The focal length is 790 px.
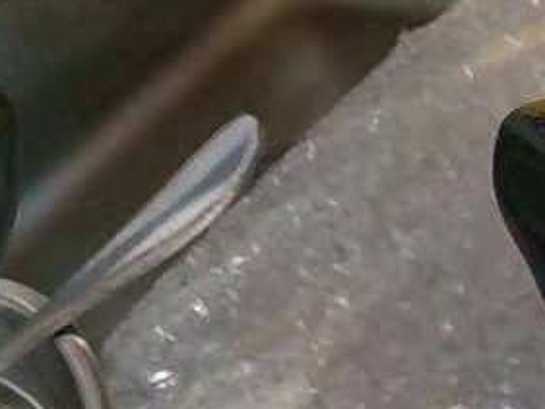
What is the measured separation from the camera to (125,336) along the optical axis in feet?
0.64

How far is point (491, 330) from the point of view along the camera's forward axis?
0.554 ft

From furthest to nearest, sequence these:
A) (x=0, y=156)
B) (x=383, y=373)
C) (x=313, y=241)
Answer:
(x=313, y=241), (x=383, y=373), (x=0, y=156)

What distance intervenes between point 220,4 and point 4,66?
18.4 cm

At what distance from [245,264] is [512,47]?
0.322ft

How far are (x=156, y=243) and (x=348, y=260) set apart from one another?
0.05 metres

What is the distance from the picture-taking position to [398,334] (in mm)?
175

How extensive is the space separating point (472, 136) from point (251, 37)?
420 millimetres

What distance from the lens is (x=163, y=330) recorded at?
0.19 m

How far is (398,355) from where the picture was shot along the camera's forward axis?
0.563ft

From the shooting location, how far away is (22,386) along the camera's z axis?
200 mm

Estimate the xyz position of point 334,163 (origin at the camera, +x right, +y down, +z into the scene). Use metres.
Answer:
(0.017, -0.011, 0.214)

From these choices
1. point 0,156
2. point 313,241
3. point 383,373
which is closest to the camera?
point 0,156

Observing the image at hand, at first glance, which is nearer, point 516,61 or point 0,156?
point 0,156

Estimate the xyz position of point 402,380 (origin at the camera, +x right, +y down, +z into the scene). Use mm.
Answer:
(26, 36, 168)

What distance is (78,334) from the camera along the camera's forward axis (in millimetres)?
195

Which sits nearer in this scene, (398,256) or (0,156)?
(0,156)

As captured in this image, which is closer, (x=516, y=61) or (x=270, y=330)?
(x=270, y=330)

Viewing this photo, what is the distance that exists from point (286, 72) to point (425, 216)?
39.5cm

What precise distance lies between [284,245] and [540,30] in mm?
98

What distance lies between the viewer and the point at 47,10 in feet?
1.61

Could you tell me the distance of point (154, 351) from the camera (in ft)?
0.63

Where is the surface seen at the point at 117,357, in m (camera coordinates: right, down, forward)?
(-0.038, 0.037, 0.192)
